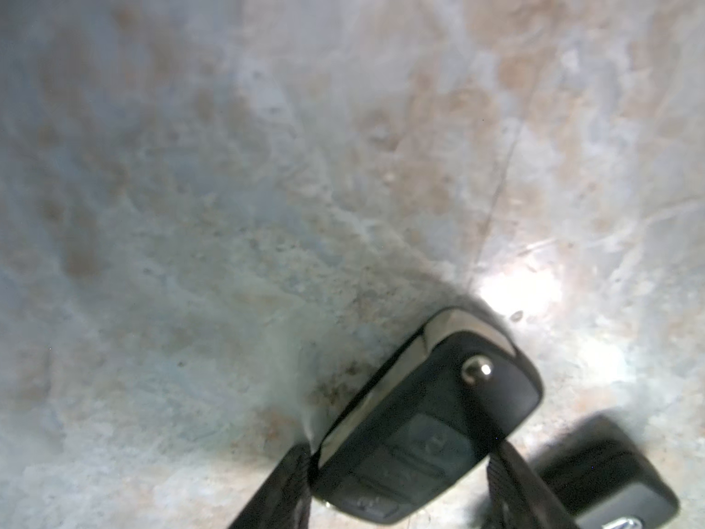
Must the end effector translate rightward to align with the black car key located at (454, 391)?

yes

